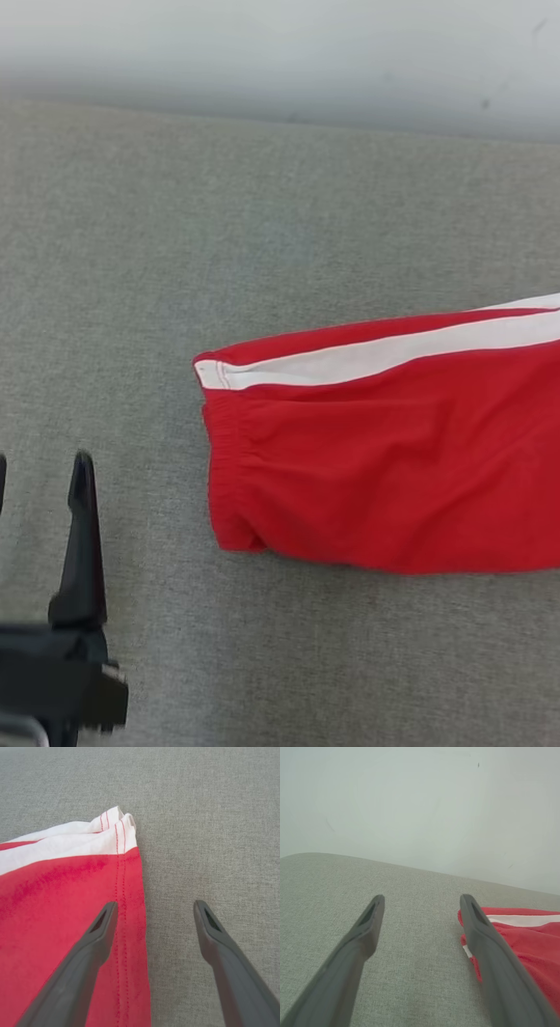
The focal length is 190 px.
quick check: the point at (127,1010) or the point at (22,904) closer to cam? the point at (127,1010)
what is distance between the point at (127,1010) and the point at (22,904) approx. 4.5 inches
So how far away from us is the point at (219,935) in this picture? approx. 3.1 inches
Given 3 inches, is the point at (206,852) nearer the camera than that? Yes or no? no
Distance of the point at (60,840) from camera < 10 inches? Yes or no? yes
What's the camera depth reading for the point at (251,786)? approx. 6.6 inches
